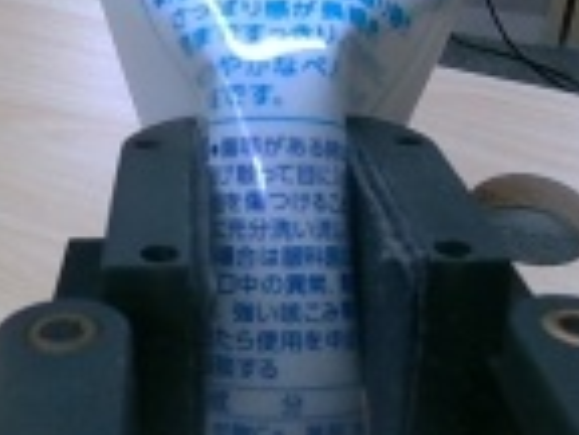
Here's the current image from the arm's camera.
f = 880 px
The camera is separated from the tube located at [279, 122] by 10.0 centimetres.
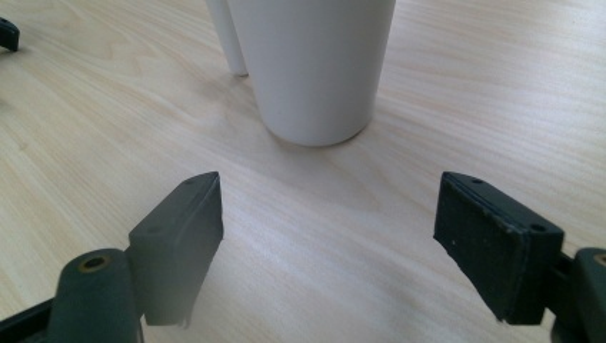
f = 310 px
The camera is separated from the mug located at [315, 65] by 13.3 centimetres.
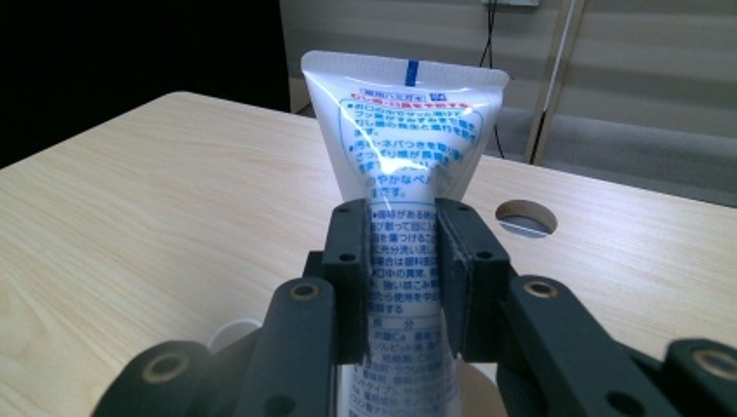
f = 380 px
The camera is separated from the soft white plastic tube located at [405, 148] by 11.0 centimetres.
